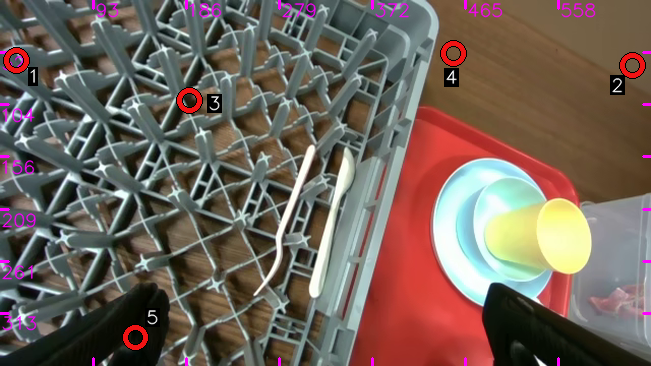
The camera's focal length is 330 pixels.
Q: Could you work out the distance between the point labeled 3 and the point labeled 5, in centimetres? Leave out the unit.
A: 30.5
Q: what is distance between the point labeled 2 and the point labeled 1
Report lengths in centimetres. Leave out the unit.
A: 79.7
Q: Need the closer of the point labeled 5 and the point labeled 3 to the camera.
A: point labeled 5
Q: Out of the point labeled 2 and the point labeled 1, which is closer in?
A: point labeled 1
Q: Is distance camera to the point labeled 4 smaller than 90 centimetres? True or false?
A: true
